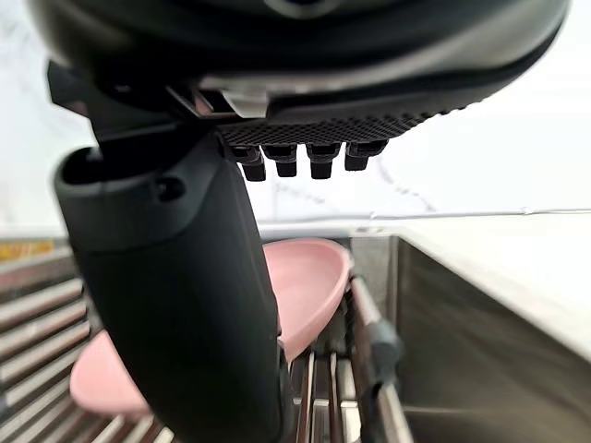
The depth of pixel <451, 318> is 6.9 inches.
The depth of pixel <362, 401> is 3.6 inches.
The depth of pixel <32, 262> is 10.1 inches.
The depth of pixel <39, 159> is 19.0 inches.
